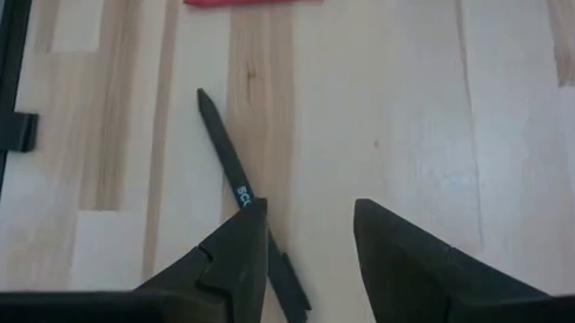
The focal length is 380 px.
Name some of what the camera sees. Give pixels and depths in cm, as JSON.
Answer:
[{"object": "black pen", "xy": [229, 159], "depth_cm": 21.0}]

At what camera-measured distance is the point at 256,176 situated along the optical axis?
21.1 cm

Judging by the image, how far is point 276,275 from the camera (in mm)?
198

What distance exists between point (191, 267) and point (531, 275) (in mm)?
183

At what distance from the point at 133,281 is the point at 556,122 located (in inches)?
9.38

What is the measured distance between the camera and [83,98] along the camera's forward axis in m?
0.233

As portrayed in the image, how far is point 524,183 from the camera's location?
7.64 inches

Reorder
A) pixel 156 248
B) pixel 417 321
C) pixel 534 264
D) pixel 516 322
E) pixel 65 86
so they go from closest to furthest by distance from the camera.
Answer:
1. pixel 516 322
2. pixel 417 321
3. pixel 534 264
4. pixel 156 248
5. pixel 65 86

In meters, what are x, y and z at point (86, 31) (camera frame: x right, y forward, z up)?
(-0.131, 0.241, 0.085)

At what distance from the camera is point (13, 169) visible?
231 mm

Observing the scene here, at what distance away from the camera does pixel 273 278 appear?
0.198m

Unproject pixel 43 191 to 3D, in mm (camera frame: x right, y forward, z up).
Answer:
(-148, 225, -18)

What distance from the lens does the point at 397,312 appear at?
0.079 meters

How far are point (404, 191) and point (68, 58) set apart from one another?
22.1 cm

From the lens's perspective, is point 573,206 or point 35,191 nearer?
point 573,206

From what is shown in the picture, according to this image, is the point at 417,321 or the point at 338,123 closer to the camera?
the point at 417,321

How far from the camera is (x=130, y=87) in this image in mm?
230

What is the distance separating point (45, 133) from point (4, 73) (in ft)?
0.180
